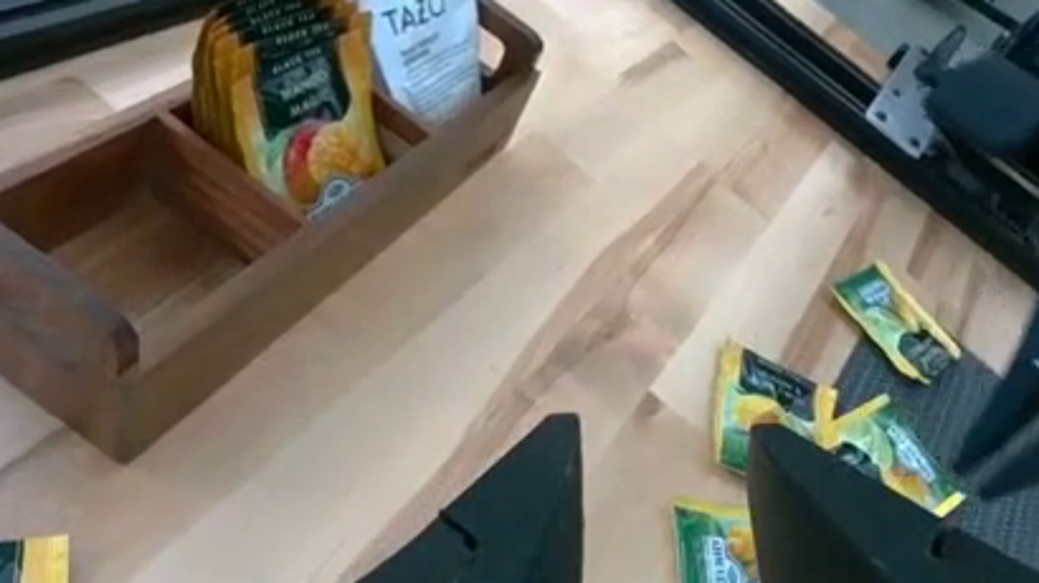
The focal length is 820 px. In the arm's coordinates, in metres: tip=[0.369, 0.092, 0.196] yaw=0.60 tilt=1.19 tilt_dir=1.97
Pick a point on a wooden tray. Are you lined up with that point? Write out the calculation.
Wooden tray: pixel (115, 267)
Where the gripper would land if lowered vertically: below the picture
Offset right in the picture ~ -0.119 m
Offset up in the picture ~ 0.149 m
Picture right, in the arm's axes = (cos(yaw), sin(yaw)) = (cos(0.60), sin(0.60)) = (0.825, 0.565)
Picture up, in the arm's axes = (-sin(yaw), cos(yaw)) = (-0.565, 0.825)
Move = offset right * picture right + offset up * picture up = -0.119 * (0.825, 0.565) + 0.149 * (-0.565, 0.825) = (-0.182, 0.056) m
Target = tip + move = (0.369, 0.092) + (-0.182, 0.056) = (0.187, 0.148) m
Distance to move = sqrt((-0.182)**2 + 0.056**2) = 0.190 m
Lined up (within 0.02 m)? 0.190 >= 0.02, so no
